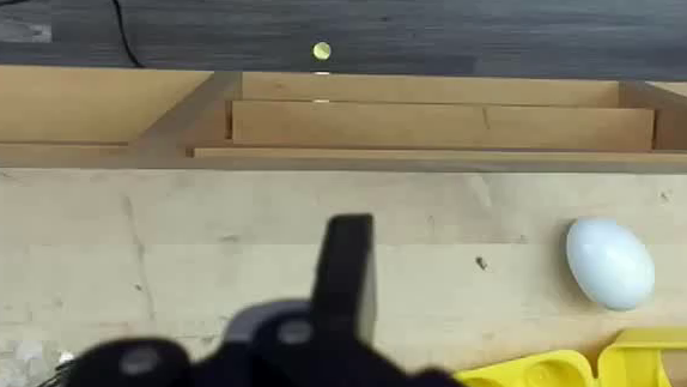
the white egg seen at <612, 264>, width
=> About 5.0 cm
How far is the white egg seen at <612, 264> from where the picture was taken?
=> About 51.8 cm
